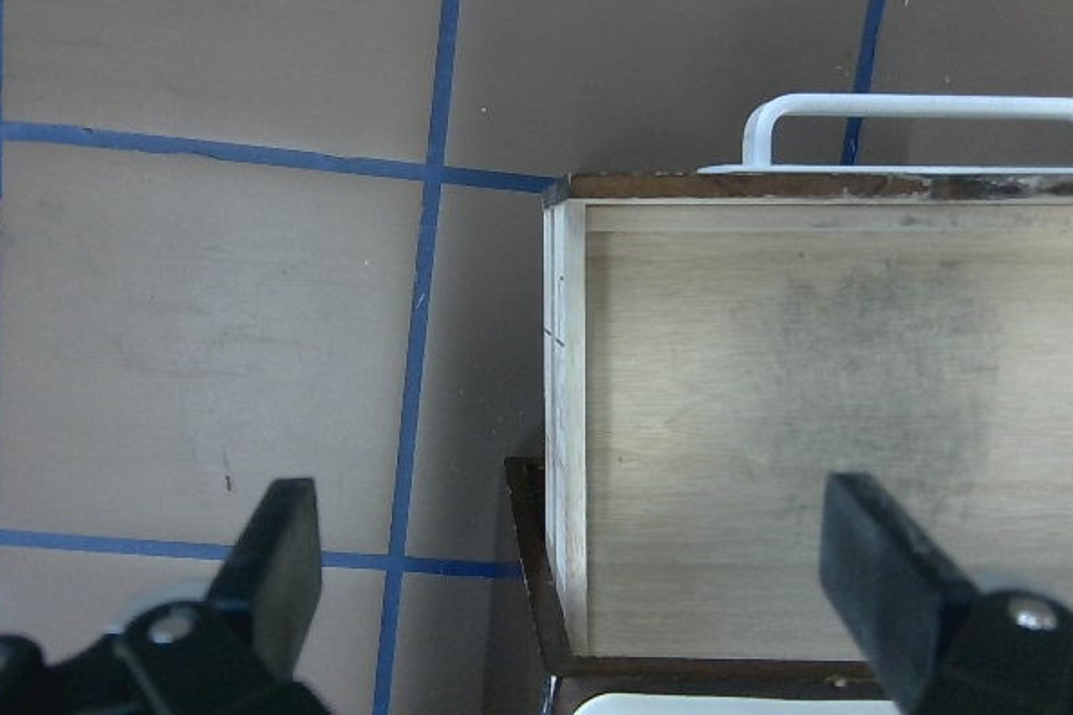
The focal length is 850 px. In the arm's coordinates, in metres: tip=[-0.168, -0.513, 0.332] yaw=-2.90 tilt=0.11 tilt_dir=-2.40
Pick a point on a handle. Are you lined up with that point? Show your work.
Handle: at (790, 105)
Where the gripper would land: (489, 258)
Error right in the image ≈ 0.117 m
Error up in the image ≈ 0.078 m
Image right, in the arm's axes = (cos(yaw), sin(yaw)) = (cos(-2.90), sin(-2.90)) = (-0.971, -0.239)
Image up, in the arm's axes = (-sin(yaw), cos(yaw)) = (0.239, -0.971)
Move = error right × image right + error up × image up = 0.117 × (-0.971, -0.239) + 0.078 × (0.239, -0.971) = (-0.095, -0.104) m
Goal = tip + move = (-0.168, -0.513) + (-0.095, -0.104) = (-0.263, -0.617) m
Length of the move = √((-0.095)² + (-0.104)²) = 0.141 m
Lined up (within 0.02 m)? 0.141 ≥ 0.02, so no
